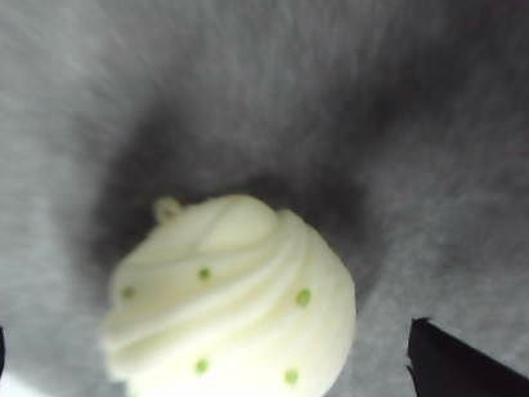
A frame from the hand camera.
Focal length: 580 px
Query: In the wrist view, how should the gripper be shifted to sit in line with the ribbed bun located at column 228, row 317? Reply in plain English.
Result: To line the gripper up with the ribbed bun located at column 228, row 317, it should move 0.4 cm to the right and 0.7 cm up.
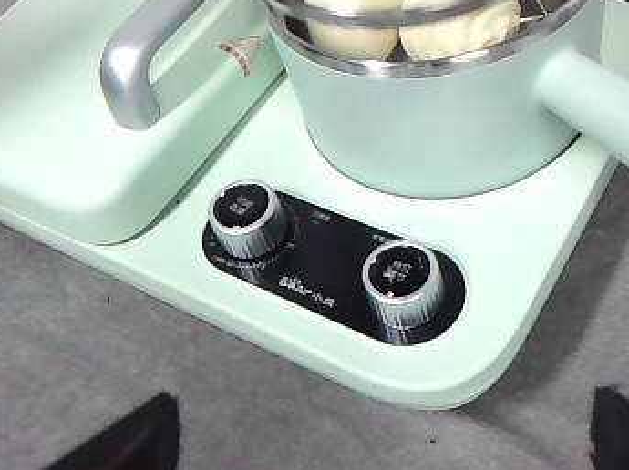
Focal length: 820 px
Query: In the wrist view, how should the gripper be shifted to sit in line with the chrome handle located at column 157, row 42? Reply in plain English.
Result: To line the gripper up with the chrome handle located at column 157, row 42, it should move 10.5 cm to the left and 1.1 cm up.
